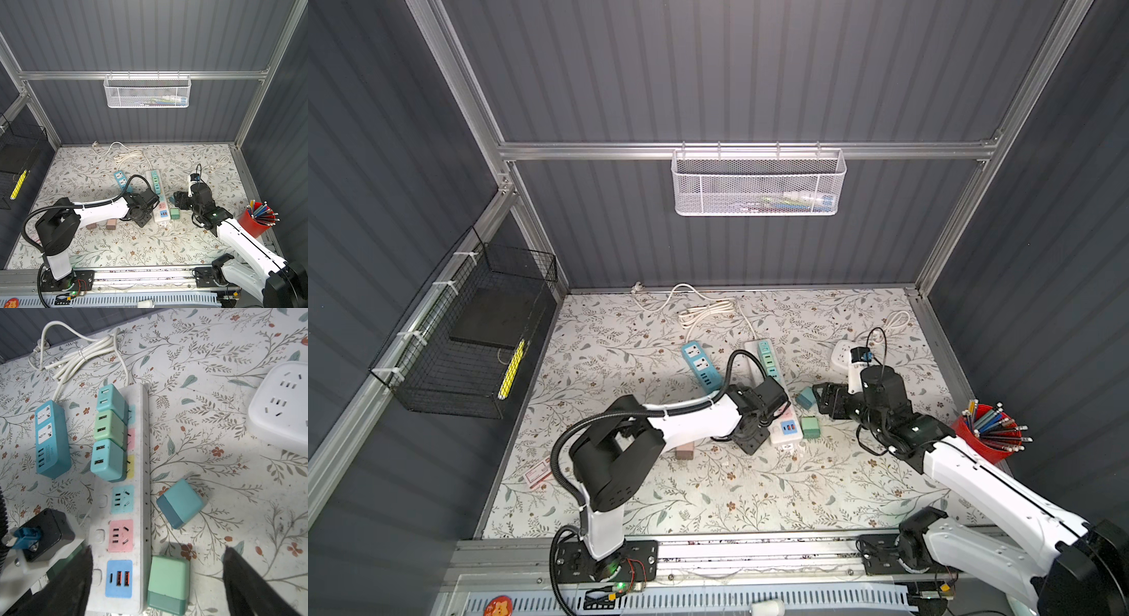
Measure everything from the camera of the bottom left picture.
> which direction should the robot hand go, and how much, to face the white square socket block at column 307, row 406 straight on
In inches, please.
7 inches right and 2 inches up should do it.
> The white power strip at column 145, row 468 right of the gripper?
No
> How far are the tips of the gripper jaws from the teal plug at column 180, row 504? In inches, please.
About 5 inches straight-line.
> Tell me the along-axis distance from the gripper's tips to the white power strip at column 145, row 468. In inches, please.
About 6 inches.
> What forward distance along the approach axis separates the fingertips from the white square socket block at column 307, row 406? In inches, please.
Around 5 inches forward.
